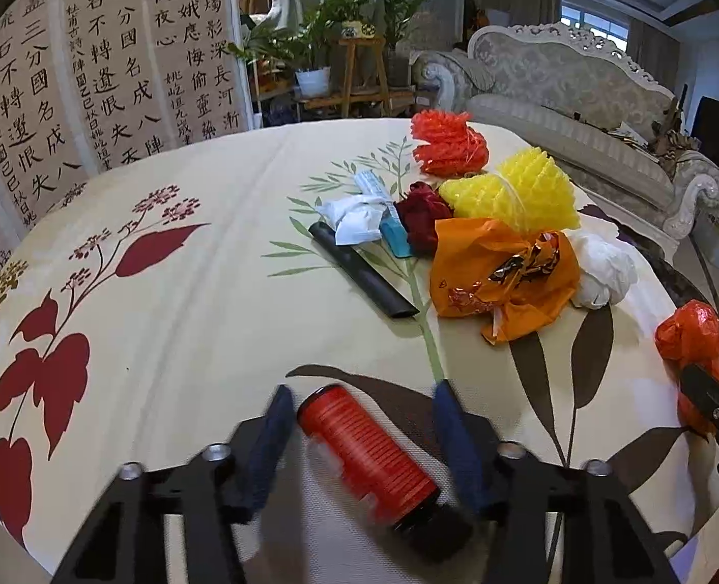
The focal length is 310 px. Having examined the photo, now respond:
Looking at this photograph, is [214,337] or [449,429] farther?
[214,337]

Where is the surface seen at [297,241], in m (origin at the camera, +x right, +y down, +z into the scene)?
(-0.040, -0.033, 0.197)

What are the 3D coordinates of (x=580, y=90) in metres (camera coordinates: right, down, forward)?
(1.418, -1.349, 1.322)

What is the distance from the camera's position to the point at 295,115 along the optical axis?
144.2 centimetres

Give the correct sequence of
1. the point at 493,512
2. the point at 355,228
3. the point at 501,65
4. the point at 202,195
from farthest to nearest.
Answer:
the point at 501,65
the point at 202,195
the point at 355,228
the point at 493,512

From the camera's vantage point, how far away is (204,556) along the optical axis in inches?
1.50

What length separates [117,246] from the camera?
8.43 inches

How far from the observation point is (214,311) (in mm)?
158

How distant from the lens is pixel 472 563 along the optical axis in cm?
7.2

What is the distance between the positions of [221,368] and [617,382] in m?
0.200

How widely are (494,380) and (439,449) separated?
4.2 centimetres

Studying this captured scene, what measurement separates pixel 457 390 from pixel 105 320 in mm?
213

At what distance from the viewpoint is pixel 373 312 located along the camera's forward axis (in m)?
0.154

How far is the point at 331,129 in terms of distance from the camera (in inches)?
14.68

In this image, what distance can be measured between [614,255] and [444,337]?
0.365ft

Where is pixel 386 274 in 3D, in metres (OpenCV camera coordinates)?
(0.015, -0.009, 0.173)

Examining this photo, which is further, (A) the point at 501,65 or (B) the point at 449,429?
(A) the point at 501,65

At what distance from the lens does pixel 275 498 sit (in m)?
0.093

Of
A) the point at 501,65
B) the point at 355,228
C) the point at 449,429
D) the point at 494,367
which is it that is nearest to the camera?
the point at 449,429

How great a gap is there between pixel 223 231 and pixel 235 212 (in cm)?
2.6

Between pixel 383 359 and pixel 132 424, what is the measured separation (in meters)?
0.126

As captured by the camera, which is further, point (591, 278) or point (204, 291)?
point (204, 291)

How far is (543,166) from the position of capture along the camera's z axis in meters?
0.133
